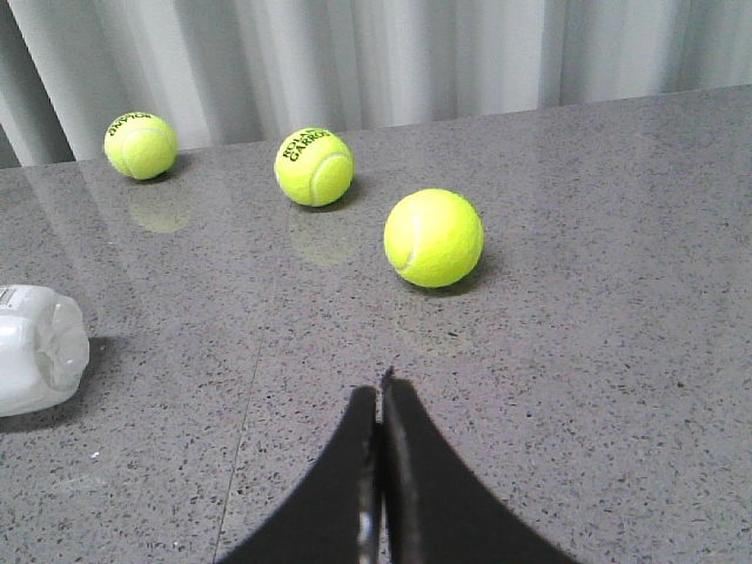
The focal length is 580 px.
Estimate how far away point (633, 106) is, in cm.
62.2
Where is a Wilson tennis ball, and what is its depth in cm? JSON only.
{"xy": [314, 163], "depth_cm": 47.6}
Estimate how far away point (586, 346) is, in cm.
34.1
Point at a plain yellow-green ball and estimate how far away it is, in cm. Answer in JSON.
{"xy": [435, 228], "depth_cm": 36.6}
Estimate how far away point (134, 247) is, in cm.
49.1
